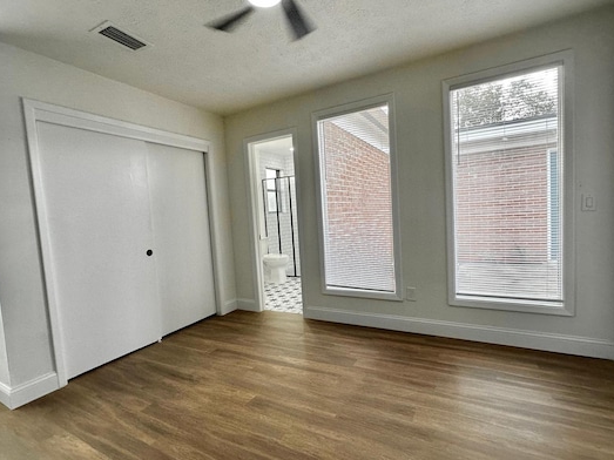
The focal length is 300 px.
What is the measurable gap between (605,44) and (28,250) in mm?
4327

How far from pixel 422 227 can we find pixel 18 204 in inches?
126

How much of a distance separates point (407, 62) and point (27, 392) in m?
3.98

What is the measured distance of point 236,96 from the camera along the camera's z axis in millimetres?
3275

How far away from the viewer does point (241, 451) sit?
157cm

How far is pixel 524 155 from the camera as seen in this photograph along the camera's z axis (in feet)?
7.92

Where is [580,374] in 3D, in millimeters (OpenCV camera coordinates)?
(1886, 1002, 2052)

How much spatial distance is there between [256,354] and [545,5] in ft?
11.1

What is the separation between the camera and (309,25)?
5.69 feet

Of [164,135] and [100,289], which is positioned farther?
[164,135]

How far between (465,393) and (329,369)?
0.95m

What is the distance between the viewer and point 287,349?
108 inches

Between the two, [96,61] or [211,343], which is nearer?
[96,61]

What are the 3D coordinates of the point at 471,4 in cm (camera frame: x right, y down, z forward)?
(107, -146, 198)

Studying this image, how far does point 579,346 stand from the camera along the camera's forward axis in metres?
2.30

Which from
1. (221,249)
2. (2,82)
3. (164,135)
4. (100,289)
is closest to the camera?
(2,82)

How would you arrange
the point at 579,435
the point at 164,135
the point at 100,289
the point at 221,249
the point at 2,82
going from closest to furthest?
the point at 579,435 < the point at 2,82 < the point at 100,289 < the point at 164,135 < the point at 221,249

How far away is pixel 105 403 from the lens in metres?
2.07

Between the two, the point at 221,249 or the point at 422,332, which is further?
the point at 221,249

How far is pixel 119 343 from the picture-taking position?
273cm

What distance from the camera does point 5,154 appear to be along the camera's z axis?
6.85 feet

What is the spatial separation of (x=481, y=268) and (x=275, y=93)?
8.79ft

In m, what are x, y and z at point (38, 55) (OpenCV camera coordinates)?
(-2.00, -1.29, 2.28)
